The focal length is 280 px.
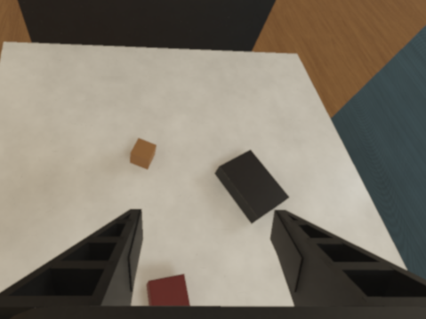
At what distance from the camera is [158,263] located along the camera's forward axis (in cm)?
35.3

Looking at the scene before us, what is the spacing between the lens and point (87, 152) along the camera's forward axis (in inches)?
15.77

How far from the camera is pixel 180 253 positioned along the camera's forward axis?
368mm

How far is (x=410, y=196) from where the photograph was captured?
75.3cm

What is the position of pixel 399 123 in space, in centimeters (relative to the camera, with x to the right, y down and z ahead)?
(47.1, -9.3, 76.7)

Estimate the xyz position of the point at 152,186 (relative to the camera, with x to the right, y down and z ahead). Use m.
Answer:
(-0.090, 0.039, 0.403)

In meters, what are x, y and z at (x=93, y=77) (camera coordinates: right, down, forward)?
(-0.212, -0.144, 0.472)

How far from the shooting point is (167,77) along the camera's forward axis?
51.9 centimetres

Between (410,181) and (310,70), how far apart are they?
1581 millimetres

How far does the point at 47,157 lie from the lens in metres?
0.379

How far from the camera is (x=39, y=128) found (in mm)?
397

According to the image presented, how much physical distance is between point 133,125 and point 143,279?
23.4 centimetres

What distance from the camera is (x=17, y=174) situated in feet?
1.168

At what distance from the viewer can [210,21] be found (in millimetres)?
752
